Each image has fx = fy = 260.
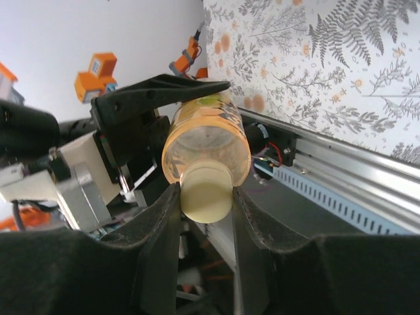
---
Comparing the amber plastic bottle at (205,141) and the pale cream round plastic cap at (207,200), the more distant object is the amber plastic bottle.
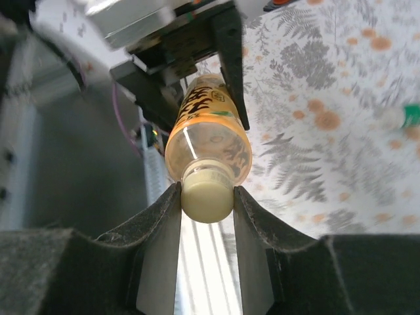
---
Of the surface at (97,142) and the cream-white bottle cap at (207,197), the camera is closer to the cream-white bottle cap at (207,197).
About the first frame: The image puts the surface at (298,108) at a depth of 46.4 cm.
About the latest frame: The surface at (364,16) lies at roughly 59.1 cm from the camera.
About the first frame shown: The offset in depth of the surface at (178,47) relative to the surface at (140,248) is 67.8 cm.
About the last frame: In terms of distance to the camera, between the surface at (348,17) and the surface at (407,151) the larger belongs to the surface at (348,17).
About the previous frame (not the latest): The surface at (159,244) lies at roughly 8.3 cm from the camera.
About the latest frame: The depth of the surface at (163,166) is 56.3 cm.
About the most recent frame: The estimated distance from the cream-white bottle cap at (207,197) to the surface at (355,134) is 43.7 cm.
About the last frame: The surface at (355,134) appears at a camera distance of 47.8 cm.
